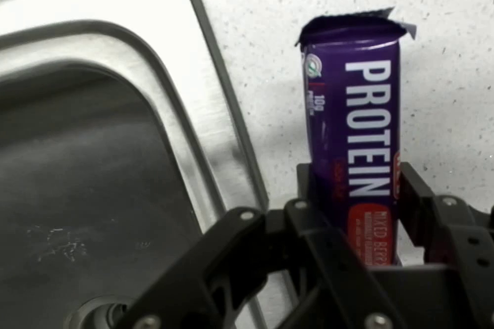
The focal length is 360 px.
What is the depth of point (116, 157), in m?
0.359
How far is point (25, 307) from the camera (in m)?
0.398
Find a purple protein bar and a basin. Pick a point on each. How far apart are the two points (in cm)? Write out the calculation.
Purple protein bar: at (350, 42), depth ~ 12.9 cm
Basin: at (112, 162), depth ~ 36.0 cm
Offset in the image plane ~ 20.4 cm
Depth offset = 36.0 - 12.9 = 23.1 cm
Straight-line distance = sqrt(offset in the image plane**2 + depth offset**2) = sqrt(20.4**2 + 23.1**2) = 30.8 cm
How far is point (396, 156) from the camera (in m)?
0.143
